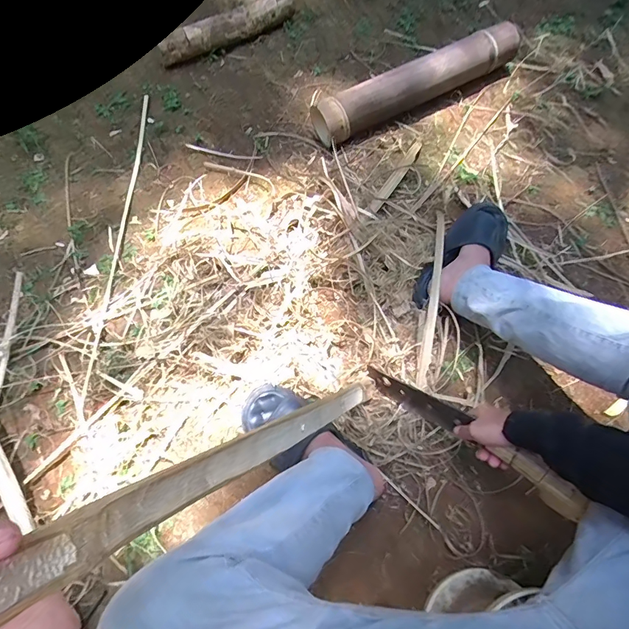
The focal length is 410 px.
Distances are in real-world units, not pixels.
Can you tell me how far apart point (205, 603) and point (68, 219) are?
93.1cm

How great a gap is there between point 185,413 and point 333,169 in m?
0.635

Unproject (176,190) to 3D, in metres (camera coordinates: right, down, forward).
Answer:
(-0.335, -0.301, 1.005)

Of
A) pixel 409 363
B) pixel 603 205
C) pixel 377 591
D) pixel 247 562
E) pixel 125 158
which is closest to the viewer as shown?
pixel 247 562

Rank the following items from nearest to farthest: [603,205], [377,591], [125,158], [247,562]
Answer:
[247,562]
[377,591]
[603,205]
[125,158]

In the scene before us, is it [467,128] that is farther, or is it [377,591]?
[467,128]

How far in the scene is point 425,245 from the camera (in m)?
0.867

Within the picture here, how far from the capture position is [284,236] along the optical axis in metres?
0.900

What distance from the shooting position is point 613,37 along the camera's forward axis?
1.240 m

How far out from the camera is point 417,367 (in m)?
0.767

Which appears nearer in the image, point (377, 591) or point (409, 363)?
point (377, 591)

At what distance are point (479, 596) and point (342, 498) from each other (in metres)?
0.301

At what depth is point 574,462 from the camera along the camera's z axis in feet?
1.564

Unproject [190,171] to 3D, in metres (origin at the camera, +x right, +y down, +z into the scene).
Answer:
(-0.309, -0.355, 1.031)

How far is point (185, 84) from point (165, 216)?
471 millimetres

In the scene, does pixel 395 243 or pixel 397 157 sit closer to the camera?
pixel 395 243

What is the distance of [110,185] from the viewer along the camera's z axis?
1.021m

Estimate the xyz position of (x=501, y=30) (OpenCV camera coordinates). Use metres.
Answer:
(0.499, -0.758, 1.107)

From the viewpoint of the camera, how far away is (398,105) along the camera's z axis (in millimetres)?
1066

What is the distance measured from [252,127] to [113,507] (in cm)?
104.5

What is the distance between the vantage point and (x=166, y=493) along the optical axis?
296 mm

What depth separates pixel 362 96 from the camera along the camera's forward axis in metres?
0.983

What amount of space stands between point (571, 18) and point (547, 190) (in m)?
0.797
